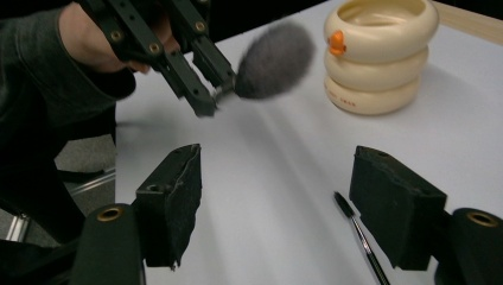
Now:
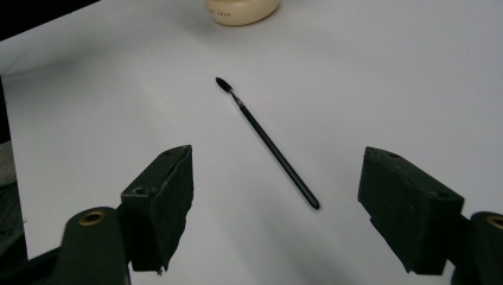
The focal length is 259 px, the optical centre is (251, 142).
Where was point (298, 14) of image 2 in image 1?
[439, 115]
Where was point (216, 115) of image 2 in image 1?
[332, 249]
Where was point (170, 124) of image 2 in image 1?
[275, 241]
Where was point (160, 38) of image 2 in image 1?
[267, 109]
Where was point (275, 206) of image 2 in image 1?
out of view
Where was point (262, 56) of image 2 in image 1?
hidden
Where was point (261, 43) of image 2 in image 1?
[390, 149]
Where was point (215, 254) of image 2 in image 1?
out of view
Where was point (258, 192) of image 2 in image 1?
out of view
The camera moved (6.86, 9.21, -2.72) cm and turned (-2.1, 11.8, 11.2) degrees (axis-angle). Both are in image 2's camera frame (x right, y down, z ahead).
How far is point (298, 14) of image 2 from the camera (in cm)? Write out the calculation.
Same point in image 1: (439, 115)
Lens distortion: small
Corrected for the turn = (439, 115) rotated by (2.1, -11.8, -11.2) degrees = (360, 81)
Disparity in y = 81 - 14 = 67 px
Pixels from centre = 81 - 142 = -61 px
Depth = (focal length × move down - pixels from centre × move ahead) / disparity = (259 × 9.21 - (-61) × (-2.72)) / 67 = (2385.39 - 165.92) / 67 = 2219.47 / 67 = 33.1 cm
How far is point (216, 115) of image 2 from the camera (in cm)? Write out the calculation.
Same point in image 1: (332, 249)
Lens distortion: small
Corrected for the turn = (332, 249) rotated by (2.1, -11.8, -11.2) degrees = (293, 222)
Disparity in y = 222 - 115 = 107 px
Pixels from centre = 222 - 142 = 80 px
Depth = (focal length × move down - pixels from centre × move ahead) / disparity = (259 × 9.21 - 80 × (-2.72)) / 107 = (2385.39 - (-217.6)) / 107 = 2602.99 / 107 = 24.3 cm
